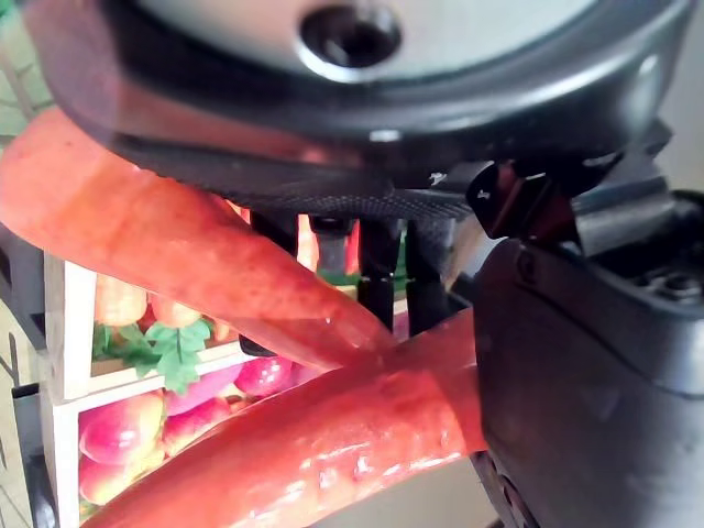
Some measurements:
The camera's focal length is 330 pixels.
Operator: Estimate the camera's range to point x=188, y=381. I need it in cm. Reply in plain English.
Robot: Somewhere near 35.5 cm.
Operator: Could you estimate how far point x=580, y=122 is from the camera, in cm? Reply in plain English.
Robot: That's 4.5 cm.
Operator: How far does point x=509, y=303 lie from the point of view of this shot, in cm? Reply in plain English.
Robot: That's 5.7 cm.
